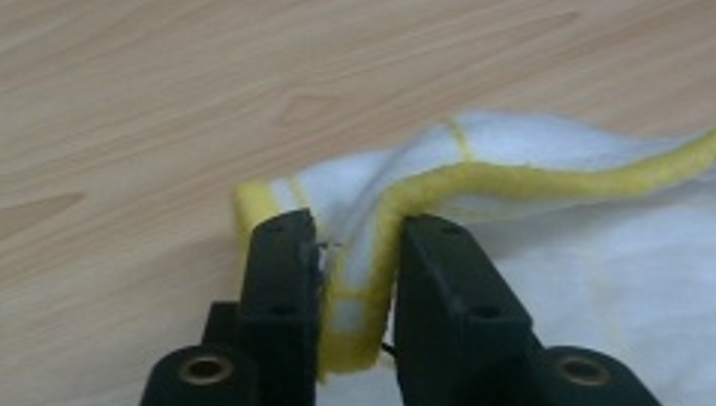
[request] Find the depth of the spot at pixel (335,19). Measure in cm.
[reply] Roughly 23.5 cm.
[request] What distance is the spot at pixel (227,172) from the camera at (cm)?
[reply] The spot at pixel (227,172) sits about 19.3 cm away.
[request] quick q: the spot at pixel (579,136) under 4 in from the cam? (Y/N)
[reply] N
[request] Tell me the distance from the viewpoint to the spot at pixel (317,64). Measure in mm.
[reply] Looks like 221 mm.
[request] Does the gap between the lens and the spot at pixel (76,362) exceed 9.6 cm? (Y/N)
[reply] Y
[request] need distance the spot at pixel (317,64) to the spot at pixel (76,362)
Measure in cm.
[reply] It's about 12.2 cm.
